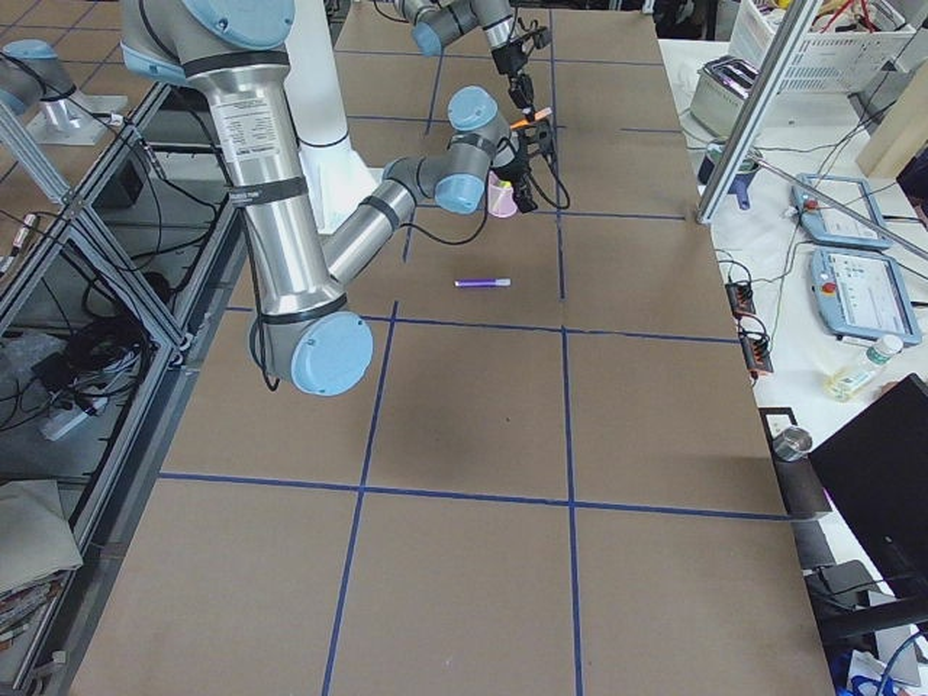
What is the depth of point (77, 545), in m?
1.66
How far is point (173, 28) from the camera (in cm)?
56.0
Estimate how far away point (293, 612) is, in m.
0.90
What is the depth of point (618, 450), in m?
1.07
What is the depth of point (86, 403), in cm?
191.8
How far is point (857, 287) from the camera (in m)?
1.43
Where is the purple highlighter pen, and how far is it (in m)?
(492, 283), 1.316 m
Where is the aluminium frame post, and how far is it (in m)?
(766, 99), 1.134 m
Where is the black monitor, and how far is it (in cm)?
(875, 463), 84.9 cm
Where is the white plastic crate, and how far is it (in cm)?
(844, 45), 184.3 cm
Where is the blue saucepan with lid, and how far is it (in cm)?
(751, 161), 163.4 cm
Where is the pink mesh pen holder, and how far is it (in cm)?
(499, 206), 143.5 cm
